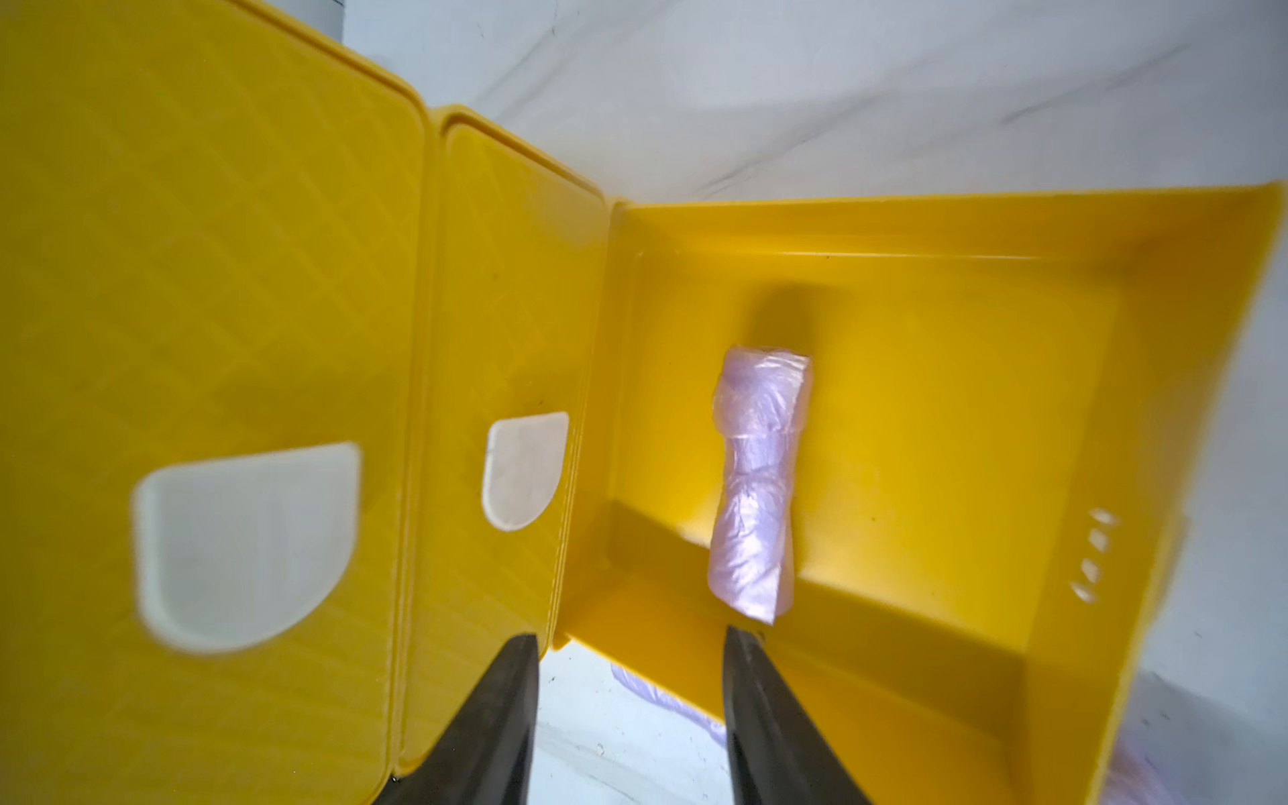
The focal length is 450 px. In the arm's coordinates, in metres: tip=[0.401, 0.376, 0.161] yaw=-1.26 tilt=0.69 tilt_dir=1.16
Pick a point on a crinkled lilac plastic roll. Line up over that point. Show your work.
Crinkled lilac plastic roll: at (767, 378)
Where the gripper would land: (771, 529)
Offset right in the image ≈ -0.001 m
Offset up in the image ≈ 0.058 m
Image right, in the arm's axes = (cos(yaw), sin(yaw)) = (cos(-1.26), sin(-1.26)) = (0.306, -0.952)
Image up, in the arm's axes = (-sin(yaw), cos(yaw)) = (0.952, 0.306)
Move = offset right × image right + offset up × image up = -0.001 × (0.306, -0.952) + 0.058 × (0.952, 0.306) = (0.055, 0.019) m
New position = tip + move = (0.401, 0.376) + (0.055, 0.019) = (0.456, 0.395) m
Length of the move = √(0.055² + 0.019²) = 0.058 m
Lined up before the move (within 0.02 m)? 0.058 ≥ 0.02, so no
